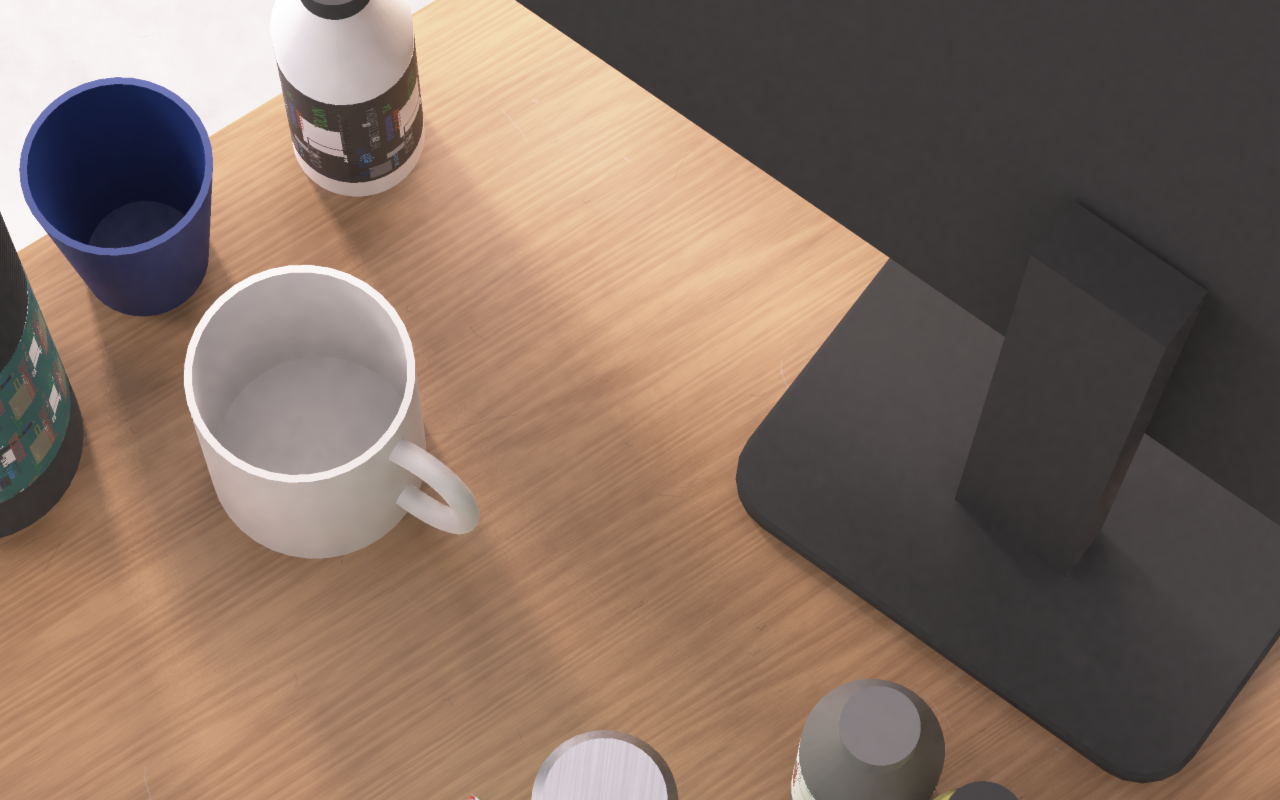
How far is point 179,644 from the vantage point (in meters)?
1.458

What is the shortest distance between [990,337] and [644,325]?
143 mm

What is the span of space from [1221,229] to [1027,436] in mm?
204

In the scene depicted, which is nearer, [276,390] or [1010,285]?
[1010,285]

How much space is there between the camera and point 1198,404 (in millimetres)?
1301

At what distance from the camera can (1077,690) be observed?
1.446 meters

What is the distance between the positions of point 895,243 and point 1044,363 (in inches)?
3.94

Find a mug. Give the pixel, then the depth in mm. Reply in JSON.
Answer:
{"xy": [312, 410], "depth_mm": 1487}

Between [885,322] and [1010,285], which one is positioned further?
[885,322]

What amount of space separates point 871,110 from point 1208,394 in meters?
0.157

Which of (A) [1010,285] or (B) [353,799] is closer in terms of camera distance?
(A) [1010,285]

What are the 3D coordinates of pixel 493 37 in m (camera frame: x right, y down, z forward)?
(-0.063, -0.155, 1.548)

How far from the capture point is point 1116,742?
1439mm

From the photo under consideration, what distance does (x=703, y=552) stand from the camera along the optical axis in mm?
1473

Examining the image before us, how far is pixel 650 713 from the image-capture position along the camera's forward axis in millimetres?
1451

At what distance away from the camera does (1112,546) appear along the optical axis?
1466 millimetres

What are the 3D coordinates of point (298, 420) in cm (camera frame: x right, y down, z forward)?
(-14.0, 0.8, 148.5)

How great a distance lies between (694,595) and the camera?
1.467 metres
